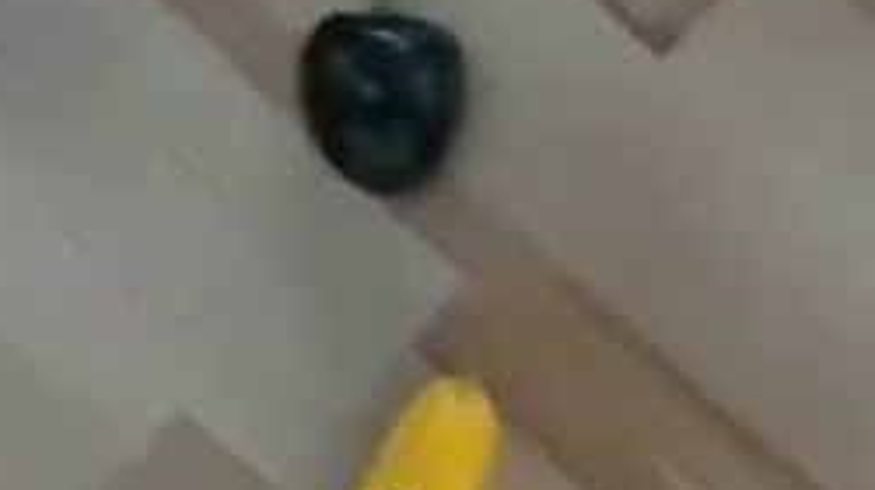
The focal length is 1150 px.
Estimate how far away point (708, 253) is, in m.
0.174
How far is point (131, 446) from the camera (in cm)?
17.4
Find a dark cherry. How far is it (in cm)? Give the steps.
Location: (379, 57)
Opposite edges: (383, 12), (383, 194)
Apparent size = 194 - 12 = 182 px
Actual size ~ 2.4 cm
Distance = focal length * actual size / apparent size = 1150 * 2.4 / 182 = 15.2 cm
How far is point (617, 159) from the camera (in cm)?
17.2
